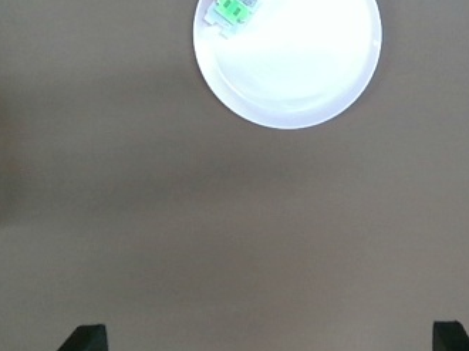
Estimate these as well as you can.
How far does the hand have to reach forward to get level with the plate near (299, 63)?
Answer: The gripper's remaining advance to be level with the plate near (299, 63) is 40.8 cm.
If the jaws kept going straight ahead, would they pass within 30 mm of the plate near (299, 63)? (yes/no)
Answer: no
